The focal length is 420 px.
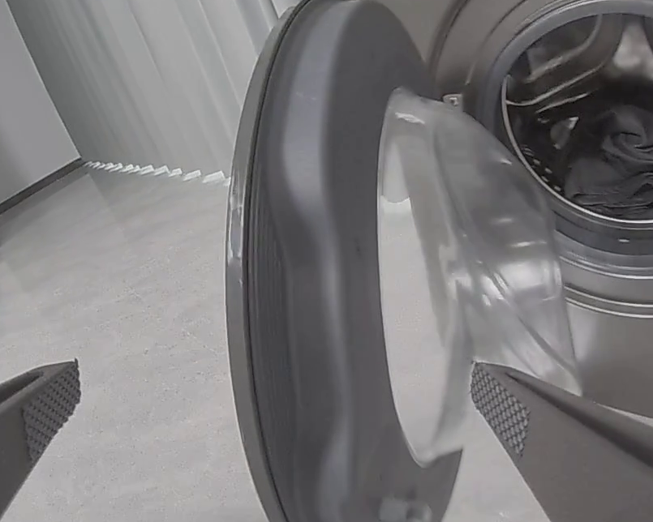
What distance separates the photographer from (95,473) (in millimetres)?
828

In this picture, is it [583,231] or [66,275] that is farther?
[66,275]

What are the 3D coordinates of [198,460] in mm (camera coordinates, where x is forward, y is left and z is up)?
(812, 242, -411)

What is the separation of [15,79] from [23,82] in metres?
0.088

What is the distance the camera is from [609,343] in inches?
21.63

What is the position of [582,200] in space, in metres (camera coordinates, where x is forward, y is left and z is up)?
(0.559, -0.366, 0.070)

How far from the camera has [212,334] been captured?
1.124m

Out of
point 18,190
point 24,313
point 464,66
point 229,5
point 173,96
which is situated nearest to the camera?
point 464,66

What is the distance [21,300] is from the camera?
1.629 metres

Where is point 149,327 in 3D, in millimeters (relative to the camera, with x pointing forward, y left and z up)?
(1229, 526, -220)

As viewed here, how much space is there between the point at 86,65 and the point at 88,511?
260.6cm

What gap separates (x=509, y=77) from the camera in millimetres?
427

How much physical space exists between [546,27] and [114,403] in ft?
3.778

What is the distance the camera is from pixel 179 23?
4.708 ft

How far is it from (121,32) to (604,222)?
7.085ft

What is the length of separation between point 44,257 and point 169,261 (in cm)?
99.1

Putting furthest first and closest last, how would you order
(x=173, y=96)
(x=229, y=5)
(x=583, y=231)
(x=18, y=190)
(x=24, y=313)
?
(x=18, y=190)
(x=173, y=96)
(x=24, y=313)
(x=229, y=5)
(x=583, y=231)

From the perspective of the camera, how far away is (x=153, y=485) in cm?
78.2

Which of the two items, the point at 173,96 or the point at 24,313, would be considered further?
the point at 173,96

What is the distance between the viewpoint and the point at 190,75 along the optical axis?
162.6cm

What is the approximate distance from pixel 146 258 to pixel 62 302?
38.9 cm

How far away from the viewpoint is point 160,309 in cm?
129.1

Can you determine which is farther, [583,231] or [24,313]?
[24,313]
